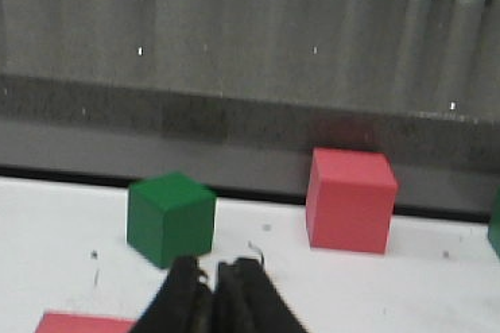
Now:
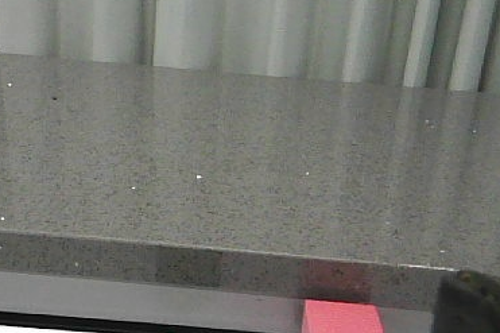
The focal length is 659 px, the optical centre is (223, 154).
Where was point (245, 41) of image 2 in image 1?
out of view
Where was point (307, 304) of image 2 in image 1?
[316, 151]
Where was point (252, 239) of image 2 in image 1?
[261, 91]
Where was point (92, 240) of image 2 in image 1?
[99, 86]
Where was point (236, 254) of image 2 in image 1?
[245, 102]
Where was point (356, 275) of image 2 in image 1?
[366, 126]
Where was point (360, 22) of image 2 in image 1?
out of view
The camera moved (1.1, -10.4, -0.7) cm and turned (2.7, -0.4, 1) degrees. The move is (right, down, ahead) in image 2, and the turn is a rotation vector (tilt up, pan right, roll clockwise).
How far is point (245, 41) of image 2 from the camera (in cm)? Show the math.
Same point in image 1: out of view, so can't triangulate
Depth by eye ≈ 119.2 cm
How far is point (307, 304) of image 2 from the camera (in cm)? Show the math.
Same point in image 1: (316, 151)
Lens distortion: small
Without the rotation = (316, 151) rotated by (-2.7, 0.4, -1) degrees = (321, 180)
Disparity in y = 180 - 304 = -124 px
Pixels from centre = 180 - 154 = 26 px
Depth = (focal length × move down - pixels from centre × move ahead) / disparity = (659 × (-10.4) - 26 × (-0.7)) / (-124) = (-6853.6 - (-18.2)) / (-124) = -6835.4 / (-124) = 55.1 cm
